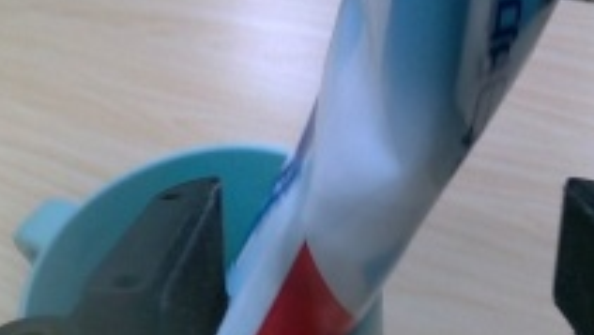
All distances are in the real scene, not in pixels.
Please compute the straight-line distance between the point at (513, 198) and the point at (40, 249). Reply in plain English.

Straight-line distance, the point at (513, 198) to the point at (40, 249): 19.4 centimetres.

Quick one: depth of the point at (40, 249)? Use a full sentence.

The distance from the camera to the point at (40, 249) comes out to 17.6 centimetres.

Do you think the tube located at (432, 85) or the point at (249, 313) is closer to the camera? Answer in a sentence.

Of the tube located at (432, 85) and the point at (249, 313), the lower depth value goes to the tube located at (432, 85).

Tell me how far it is between the tube located at (432, 85) and the point at (249, 313). Answer in a sentence.

Taking depth into account, the tube located at (432, 85) and the point at (249, 313) are 7.0 centimetres apart.

What's the range from the camera to the point at (23, 153)? Answer in a sentence.

The point at (23, 153) lies at roughly 35.0 centimetres from the camera.

